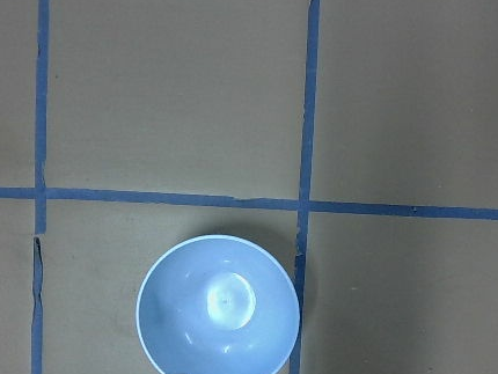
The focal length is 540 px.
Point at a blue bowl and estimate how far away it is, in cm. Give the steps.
Position in the image: (215, 313)
Edge pixels: (137, 315), (299, 315)
Apparent size = 299 − 137 = 162 px
True size ≈ 14.0 cm
Depth = focal length × true size / apparent size = 540 × 14.0 / 162 = 46.7 cm
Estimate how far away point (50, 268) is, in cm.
50.5
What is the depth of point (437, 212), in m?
0.493
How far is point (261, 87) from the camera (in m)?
0.488
